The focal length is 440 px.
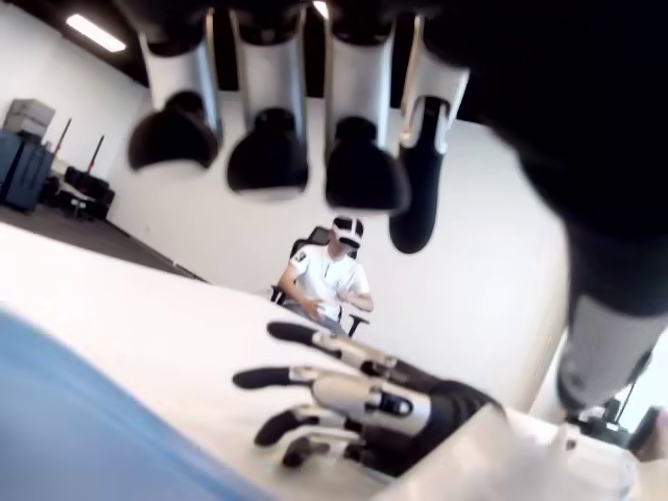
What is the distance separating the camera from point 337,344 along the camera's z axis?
0.715 ft

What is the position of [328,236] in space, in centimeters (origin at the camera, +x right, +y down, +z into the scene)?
(-2.2, -8.4, 238.6)

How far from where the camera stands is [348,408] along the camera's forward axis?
14.6 cm

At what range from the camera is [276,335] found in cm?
21.9

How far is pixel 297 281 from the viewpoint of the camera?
2.309m

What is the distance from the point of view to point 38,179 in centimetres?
373.5

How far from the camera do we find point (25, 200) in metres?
3.685

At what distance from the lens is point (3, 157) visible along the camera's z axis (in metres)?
3.332

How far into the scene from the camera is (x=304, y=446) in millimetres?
208

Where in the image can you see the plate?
[84,428]

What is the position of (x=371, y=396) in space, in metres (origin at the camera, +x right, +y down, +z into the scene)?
(0.013, 0.050, 0.146)
